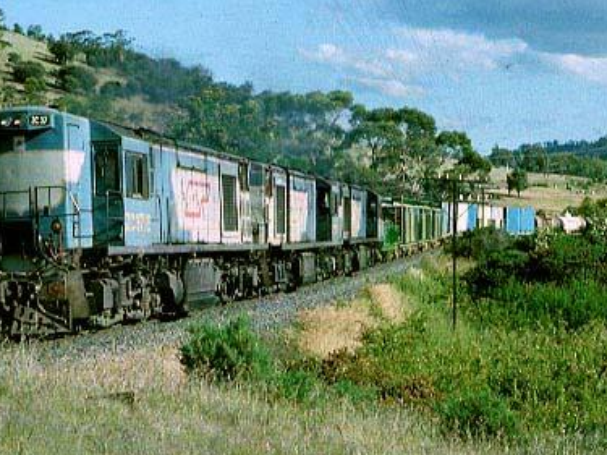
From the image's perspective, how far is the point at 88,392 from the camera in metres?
11.2

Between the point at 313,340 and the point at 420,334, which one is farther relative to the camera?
the point at 420,334

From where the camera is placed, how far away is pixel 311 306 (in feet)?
87.9

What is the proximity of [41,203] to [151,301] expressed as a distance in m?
4.55

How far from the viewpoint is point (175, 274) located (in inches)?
868

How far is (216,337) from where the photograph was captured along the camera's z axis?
1442cm

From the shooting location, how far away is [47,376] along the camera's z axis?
11.6 meters

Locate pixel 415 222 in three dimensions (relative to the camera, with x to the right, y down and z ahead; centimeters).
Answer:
(734, -32, 6652)

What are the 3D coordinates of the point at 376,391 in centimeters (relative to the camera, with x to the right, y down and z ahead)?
(113, 253, 1582)

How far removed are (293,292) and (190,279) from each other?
11.1 m

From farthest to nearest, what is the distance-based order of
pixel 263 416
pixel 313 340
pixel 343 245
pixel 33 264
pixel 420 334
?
pixel 343 245, pixel 420 334, pixel 313 340, pixel 33 264, pixel 263 416

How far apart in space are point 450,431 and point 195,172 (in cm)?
1175

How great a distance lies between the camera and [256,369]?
1398cm

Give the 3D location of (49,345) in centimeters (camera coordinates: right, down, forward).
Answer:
(-407, 189, 1656)

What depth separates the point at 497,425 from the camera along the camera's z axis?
1294cm

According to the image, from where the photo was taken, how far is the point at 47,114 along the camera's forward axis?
17659 mm

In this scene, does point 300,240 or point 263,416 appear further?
point 300,240

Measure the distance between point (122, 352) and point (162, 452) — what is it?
296 inches

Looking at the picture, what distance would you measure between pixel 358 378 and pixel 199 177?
26.3 feet

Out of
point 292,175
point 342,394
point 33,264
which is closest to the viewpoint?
point 342,394

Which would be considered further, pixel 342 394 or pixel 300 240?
pixel 300 240

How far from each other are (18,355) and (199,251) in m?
10.6

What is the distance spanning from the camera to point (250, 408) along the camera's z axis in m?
11.3
